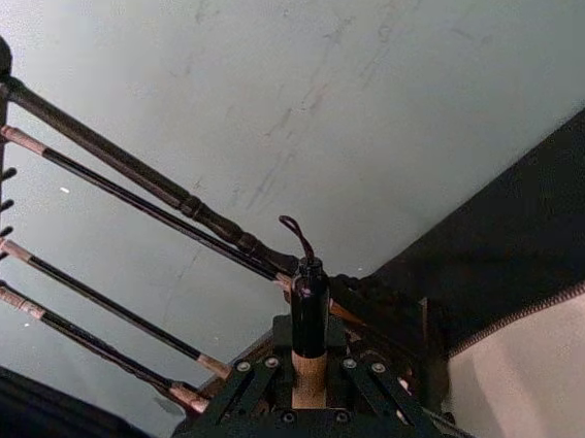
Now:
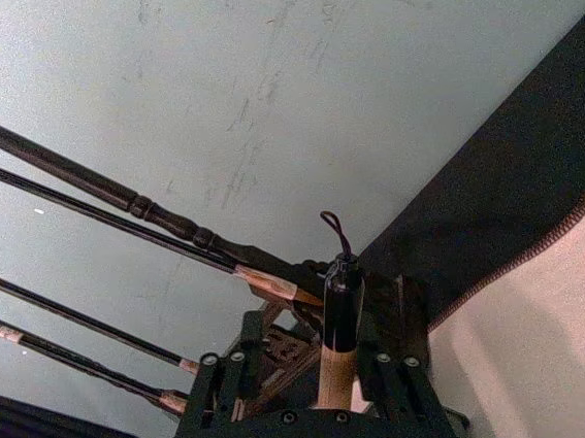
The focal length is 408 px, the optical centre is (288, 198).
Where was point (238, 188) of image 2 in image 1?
[267, 191]
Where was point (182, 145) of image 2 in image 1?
[218, 144]
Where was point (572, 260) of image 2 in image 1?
out of view
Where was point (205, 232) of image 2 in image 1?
[250, 238]
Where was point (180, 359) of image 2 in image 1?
[199, 354]
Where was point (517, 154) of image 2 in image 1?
[555, 195]
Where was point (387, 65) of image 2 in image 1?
[433, 92]
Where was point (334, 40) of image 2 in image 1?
[385, 62]
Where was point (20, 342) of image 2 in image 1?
[41, 319]
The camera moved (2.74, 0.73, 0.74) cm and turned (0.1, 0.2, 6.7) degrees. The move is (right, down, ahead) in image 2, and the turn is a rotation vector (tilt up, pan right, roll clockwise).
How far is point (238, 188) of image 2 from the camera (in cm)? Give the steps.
Match in image 1: (267, 191)
Lens distortion: small
Corrected for the turn = (267, 191) rotated by (-0.1, -0.2, -6.7) degrees = (265, 194)
Shift in x = 265 − 238 = 27 px
Pixels from centre = 265 − 288 = -23 px
Depth = (focal length × move right − pixels from centre × move ahead) / shift = (408 × 2.74 − (-23) × 0.74) / 27 = (1117.92 − (-17.02)) / 27 = 1134.94 / 27 = 42.0 cm
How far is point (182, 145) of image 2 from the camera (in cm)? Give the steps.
Match in image 1: (218, 144)
Lens distortion: small
Corrected for the turn = (218, 144) rotated by (-0.1, -0.2, -6.7) degrees = (211, 153)
Shift in x = 211 − 182 = 29 px
Pixels from centre = 211 − 288 = -77 px
Depth = (focal length × move right − pixels from centre × move ahead) / shift = (408 × 2.74 − (-77) × 0.74) / 29 = (1117.92 − (-56.98)) / 29 = 1174.9 / 29 = 40.5 cm
